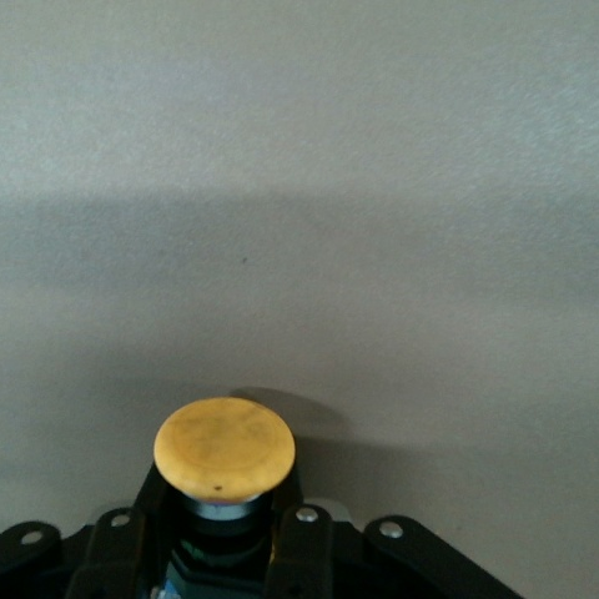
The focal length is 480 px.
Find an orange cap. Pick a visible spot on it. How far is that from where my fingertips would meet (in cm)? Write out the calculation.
Where the fingertips would meet: at (225, 477), depth ≈ 16.4 cm
Orange cap: at (222, 449), depth ≈ 12.9 cm
Forward = object depth - fingertip depth = 12.9 - 16.4 = -3.5 cm
Right of the fingertips ≈ 0.1 cm
Down from the fingertips ≈ -2.0 cm
Straight-line distance = sqrt(forward^2 + right^2 + down^2) = sqrt((-3.5)^2 + 0.1^2 + (-2.0)^2) = 4.0 cm
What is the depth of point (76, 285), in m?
0.161
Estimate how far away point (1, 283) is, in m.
0.168
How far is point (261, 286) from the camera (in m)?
0.147
